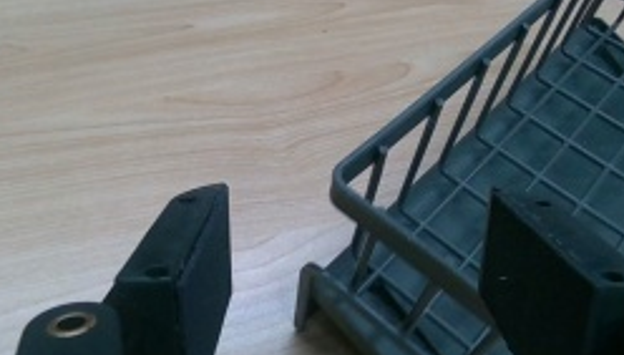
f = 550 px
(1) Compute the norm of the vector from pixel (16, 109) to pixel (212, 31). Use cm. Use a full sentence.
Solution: The vector from pixel (16, 109) to pixel (212, 31) has a length of 11.7 cm.
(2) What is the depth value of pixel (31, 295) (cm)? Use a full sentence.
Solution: From where the picture was taken, pixel (31, 295) is about 21.8 cm away.
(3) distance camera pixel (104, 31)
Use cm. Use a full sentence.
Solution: The distance between the camera and pixel (104, 31) comes out to 31.6 cm.
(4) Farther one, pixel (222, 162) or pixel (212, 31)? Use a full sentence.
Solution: Between pixel (222, 162) and pixel (212, 31), the object deeper in the scene is pixel (212, 31).
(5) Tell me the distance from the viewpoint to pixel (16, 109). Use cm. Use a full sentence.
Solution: Pixel (16, 109) appears at a camera distance of 27.5 cm.
